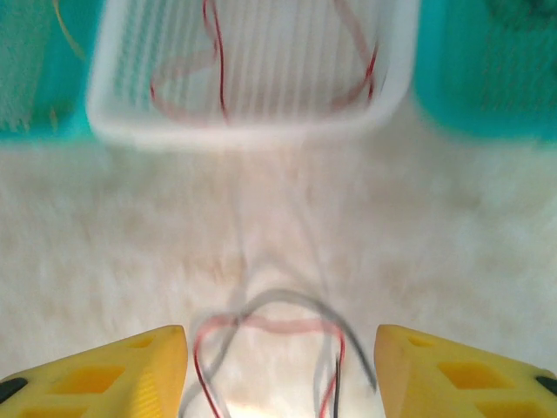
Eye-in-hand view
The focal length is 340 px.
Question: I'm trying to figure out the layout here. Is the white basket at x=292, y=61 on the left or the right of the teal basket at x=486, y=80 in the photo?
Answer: left

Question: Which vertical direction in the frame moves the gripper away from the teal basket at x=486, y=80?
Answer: down

